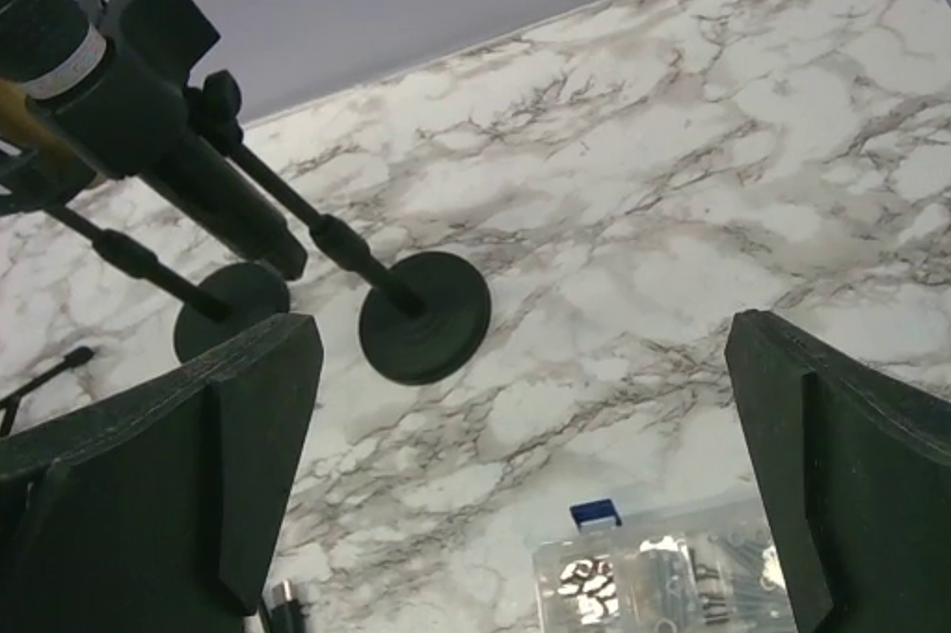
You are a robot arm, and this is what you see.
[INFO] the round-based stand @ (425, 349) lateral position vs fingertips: Left: 3.5 inches
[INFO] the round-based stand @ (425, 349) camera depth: 21.7 inches
